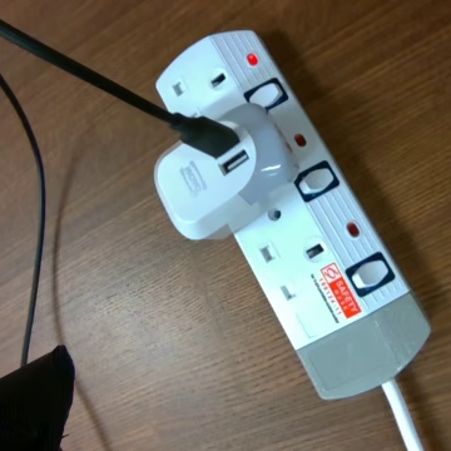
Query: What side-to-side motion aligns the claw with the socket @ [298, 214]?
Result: 1.5 cm right.
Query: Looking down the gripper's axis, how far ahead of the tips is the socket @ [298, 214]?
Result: Approx. 12.2 cm.
